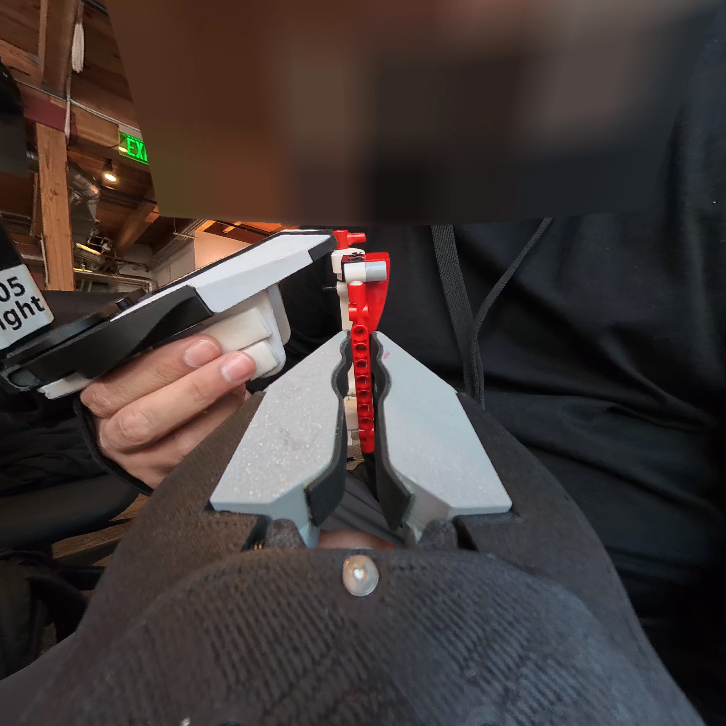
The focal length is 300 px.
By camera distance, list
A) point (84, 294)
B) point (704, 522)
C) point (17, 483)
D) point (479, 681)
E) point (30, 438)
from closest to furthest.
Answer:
point (479, 681) < point (704, 522) < point (17, 483) < point (30, 438) < point (84, 294)

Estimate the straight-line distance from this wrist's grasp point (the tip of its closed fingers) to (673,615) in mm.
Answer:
237

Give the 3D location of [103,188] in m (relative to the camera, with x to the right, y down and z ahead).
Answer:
(-3.568, -2.400, 4.180)

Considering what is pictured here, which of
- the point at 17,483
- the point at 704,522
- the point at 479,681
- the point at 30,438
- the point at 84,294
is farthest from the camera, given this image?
the point at 84,294

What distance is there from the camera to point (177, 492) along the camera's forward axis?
0.067 metres

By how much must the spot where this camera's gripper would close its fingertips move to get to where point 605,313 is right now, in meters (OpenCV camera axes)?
(0.139, -0.013, 0.022)

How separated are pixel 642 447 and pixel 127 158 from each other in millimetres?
4735

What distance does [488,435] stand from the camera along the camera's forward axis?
8.1 centimetres

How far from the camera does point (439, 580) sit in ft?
0.162

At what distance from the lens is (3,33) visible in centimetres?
252.4

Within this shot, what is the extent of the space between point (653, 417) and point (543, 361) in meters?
0.066

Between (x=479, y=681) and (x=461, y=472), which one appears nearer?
(x=479, y=681)

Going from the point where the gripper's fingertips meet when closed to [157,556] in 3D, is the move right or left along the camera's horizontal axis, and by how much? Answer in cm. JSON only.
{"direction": "left", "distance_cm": 3.7}

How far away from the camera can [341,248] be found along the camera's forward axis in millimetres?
142

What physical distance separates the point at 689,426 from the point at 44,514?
991mm

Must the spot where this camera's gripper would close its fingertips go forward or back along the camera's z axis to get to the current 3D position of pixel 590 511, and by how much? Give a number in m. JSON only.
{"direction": "forward", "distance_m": 0.030}

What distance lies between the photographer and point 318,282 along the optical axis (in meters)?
0.352

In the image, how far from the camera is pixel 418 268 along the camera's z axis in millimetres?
244

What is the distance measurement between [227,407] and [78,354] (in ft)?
0.212

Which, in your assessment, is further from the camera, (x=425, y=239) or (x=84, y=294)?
(x=84, y=294)

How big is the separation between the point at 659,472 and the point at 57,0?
3920mm

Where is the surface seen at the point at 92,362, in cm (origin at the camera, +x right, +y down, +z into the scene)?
(-10.5, 0.0, 11.9)

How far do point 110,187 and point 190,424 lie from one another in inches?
226.56

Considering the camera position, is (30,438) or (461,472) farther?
(30,438)

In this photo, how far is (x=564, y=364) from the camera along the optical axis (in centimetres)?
19.3

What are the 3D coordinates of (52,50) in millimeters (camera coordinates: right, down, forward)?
(-2474, -2492, 2428)

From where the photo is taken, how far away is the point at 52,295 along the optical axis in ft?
3.321
